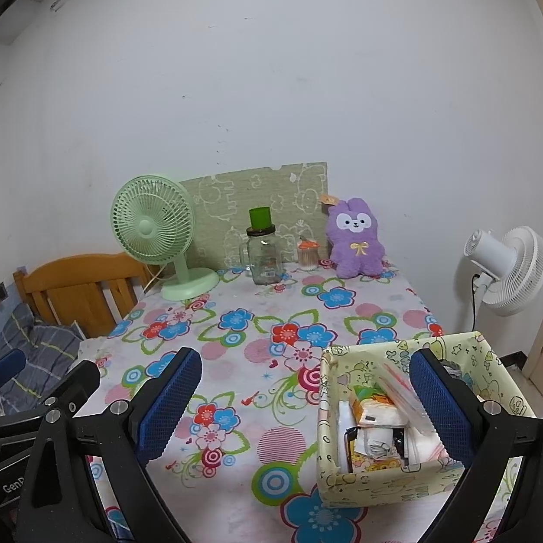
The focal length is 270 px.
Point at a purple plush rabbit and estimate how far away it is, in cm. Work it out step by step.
Position in the image: (357, 239)
Edge pixels: (331, 243), (377, 235)
Span in the image = sqrt((377 - 331)**2 + (243 - 235)**2) = 47 px
Actual span ~ 12.3 cm
Depth = focal length * actual span / span in the image = 270 * 12.3 / 47 = 70.7 cm
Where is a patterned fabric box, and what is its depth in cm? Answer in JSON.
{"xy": [498, 369], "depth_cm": 21.5}
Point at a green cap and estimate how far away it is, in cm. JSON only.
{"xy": [260, 219], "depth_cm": 61.7}
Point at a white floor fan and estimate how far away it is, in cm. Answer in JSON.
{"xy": [511, 270], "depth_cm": 60.5}
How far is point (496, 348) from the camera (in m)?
1.005
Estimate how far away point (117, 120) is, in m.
0.578
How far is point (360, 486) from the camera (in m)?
0.144
